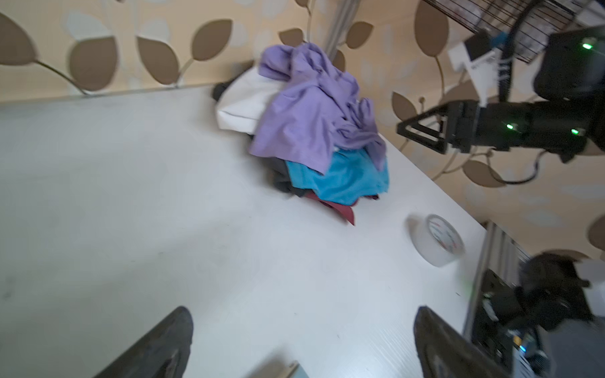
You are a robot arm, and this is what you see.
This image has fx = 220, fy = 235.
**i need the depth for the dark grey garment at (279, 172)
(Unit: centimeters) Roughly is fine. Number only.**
41

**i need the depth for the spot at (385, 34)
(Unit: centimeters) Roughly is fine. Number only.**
68

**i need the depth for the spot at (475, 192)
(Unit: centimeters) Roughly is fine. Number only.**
66

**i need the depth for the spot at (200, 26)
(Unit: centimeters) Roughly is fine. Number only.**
47

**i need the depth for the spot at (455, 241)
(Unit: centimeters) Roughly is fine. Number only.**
47

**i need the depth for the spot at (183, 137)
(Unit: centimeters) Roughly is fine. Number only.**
42

